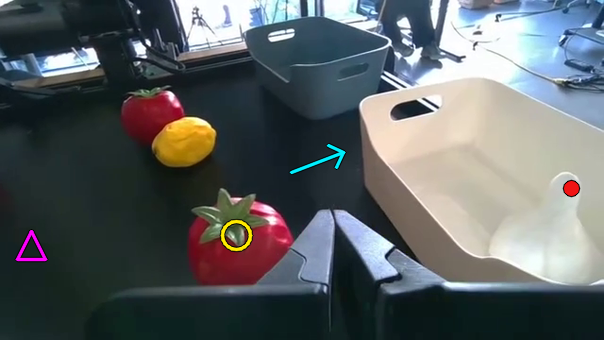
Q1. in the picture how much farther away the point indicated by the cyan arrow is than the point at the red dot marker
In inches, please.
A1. 6.4

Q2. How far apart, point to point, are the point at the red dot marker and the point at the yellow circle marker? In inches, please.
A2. 8.0

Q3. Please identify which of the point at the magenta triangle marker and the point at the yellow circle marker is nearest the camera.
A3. point at the yellow circle marker

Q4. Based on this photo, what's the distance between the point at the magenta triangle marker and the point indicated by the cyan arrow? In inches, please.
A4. 11.9

